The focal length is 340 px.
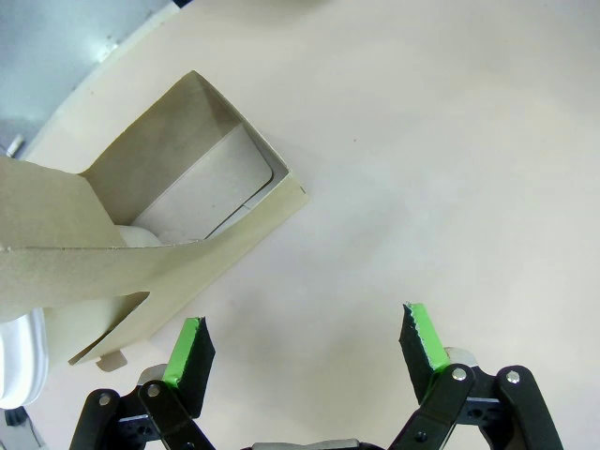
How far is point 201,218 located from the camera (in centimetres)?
26.0

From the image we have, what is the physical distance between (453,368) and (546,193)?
0.212m

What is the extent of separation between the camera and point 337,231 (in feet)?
0.802

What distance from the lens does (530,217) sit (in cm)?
22.2

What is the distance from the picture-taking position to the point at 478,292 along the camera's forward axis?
22.5 centimetres

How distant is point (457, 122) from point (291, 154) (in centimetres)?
13.3

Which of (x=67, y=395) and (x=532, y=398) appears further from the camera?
(x=67, y=395)

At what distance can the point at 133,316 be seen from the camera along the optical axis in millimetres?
182

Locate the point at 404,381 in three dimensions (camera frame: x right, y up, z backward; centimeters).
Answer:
(7.7, -11.2, -22.7)

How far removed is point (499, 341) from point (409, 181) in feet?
0.464

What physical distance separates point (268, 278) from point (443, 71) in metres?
0.219

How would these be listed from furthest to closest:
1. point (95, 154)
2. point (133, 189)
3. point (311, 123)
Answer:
1. point (95, 154)
2. point (311, 123)
3. point (133, 189)

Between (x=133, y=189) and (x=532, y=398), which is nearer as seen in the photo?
(x=532, y=398)

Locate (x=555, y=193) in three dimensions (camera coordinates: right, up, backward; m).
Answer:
(0.207, 0.029, -0.220)

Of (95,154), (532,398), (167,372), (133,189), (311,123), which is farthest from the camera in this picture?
(95,154)

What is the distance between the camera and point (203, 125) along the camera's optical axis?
0.227m

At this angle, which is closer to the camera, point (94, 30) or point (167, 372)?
point (167, 372)

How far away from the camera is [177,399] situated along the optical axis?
85 millimetres

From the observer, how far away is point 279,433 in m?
0.236

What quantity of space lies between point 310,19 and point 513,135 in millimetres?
200

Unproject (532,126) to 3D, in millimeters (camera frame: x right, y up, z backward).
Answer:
(194, 86, -227)

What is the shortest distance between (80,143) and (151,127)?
16.8 cm

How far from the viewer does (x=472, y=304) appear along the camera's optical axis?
22.4 cm
